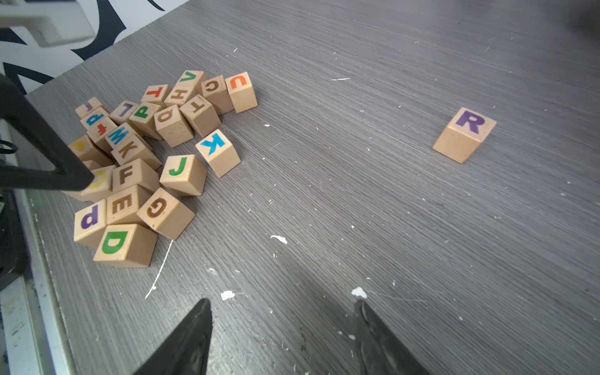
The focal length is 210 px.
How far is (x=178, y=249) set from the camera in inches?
7.77

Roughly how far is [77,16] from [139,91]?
0.641 feet

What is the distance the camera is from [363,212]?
188 mm

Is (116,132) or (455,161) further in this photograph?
(116,132)

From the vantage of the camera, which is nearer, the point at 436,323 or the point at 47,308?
the point at 436,323

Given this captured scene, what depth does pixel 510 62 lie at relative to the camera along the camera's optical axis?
0.25 m

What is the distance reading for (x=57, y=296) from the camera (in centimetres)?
19.7

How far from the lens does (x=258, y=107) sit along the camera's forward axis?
0.27 meters

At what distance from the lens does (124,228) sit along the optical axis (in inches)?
7.11

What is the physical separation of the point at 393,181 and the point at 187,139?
0.770 feet

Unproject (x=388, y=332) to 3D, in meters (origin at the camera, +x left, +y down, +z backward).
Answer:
(-0.034, 0.046, -0.073)

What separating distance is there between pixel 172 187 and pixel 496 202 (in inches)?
11.42

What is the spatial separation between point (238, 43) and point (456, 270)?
40.8 centimetres

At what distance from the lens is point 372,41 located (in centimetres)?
30.7

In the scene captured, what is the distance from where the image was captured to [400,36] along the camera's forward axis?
30.3cm

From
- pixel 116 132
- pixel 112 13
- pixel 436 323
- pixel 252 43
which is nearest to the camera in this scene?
pixel 436 323

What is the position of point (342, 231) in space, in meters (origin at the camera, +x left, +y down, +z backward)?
(-0.045, 0.034, -0.182)
